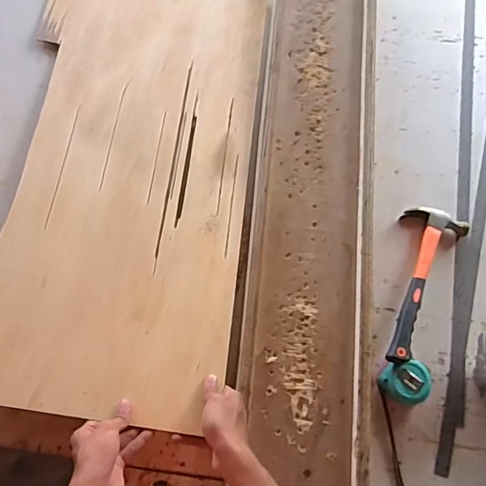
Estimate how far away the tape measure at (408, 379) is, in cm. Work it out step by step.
Opposite edges: (377, 382), (432, 382)
Actual size: about 7.8 cm
Apparent size = 432 - 377 = 55 px
Focal length: about 480 px
Depth = focal length * actual size / apparent size = 480 * 7.8 / 55 = 68.1 cm
